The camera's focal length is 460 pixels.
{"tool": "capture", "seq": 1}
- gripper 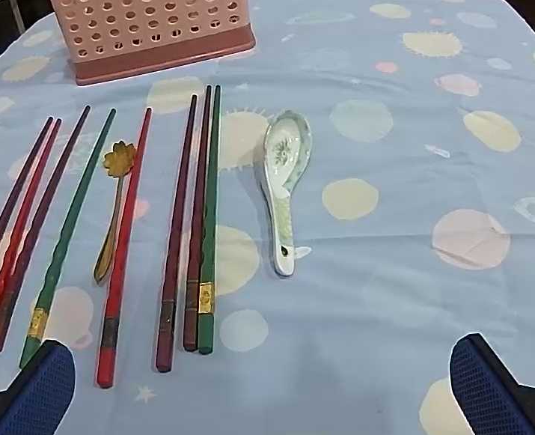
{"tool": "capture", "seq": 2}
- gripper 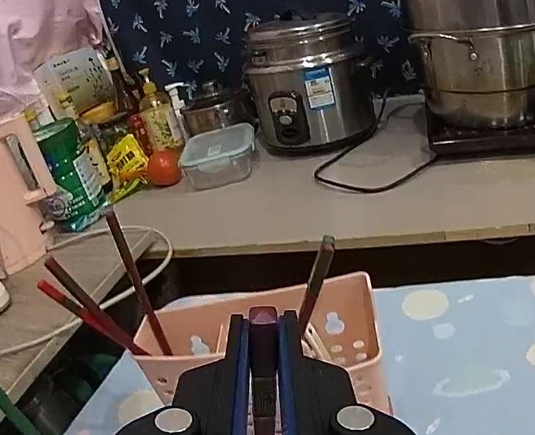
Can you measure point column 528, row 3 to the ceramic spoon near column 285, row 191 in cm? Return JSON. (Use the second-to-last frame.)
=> {"value_cm": 76.1}
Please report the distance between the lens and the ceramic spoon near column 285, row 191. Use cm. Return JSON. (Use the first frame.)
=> {"value_cm": 29.4}
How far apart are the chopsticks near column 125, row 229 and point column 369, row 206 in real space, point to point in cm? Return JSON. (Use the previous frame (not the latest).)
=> {"value_cm": 15.4}
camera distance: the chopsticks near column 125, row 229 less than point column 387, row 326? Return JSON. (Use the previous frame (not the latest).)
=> {"value": false}
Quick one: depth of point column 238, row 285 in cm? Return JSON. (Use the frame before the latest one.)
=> {"value_cm": 25.5}
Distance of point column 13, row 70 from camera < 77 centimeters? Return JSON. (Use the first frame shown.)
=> {"value": true}
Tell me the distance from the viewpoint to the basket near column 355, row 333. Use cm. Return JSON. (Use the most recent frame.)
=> {"value_cm": 37.5}
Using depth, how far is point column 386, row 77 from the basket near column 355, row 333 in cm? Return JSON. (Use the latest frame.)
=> {"value_cm": 89.5}
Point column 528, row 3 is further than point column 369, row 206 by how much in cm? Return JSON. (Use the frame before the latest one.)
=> {"value_cm": 43.8}
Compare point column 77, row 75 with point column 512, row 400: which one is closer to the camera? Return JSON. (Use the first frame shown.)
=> {"value": "point column 512, row 400"}
